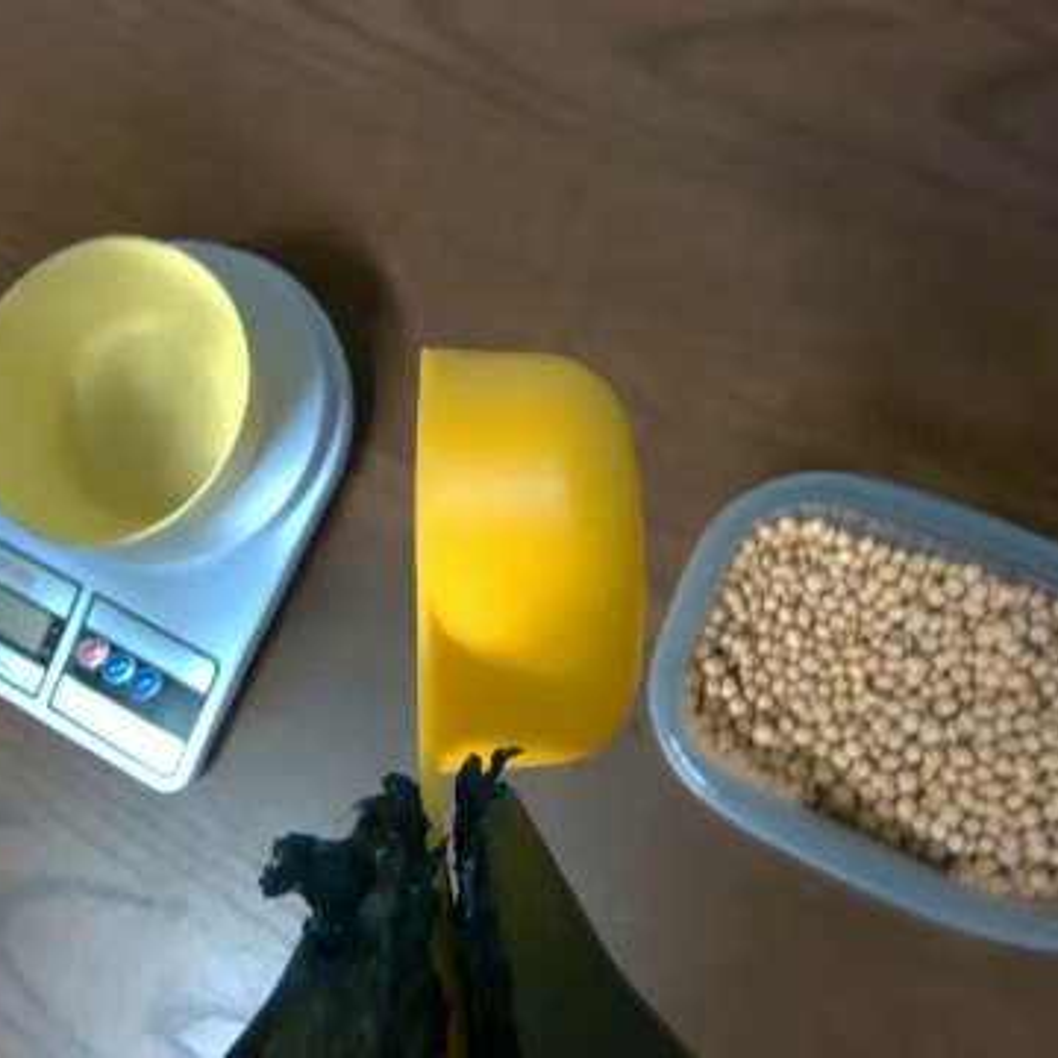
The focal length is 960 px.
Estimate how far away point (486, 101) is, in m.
0.433
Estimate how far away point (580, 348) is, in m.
0.406
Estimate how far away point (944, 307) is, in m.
0.377
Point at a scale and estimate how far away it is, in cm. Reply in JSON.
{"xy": [107, 633], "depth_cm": 40.8}
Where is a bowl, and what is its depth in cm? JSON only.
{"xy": [924, 524], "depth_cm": 30.7}
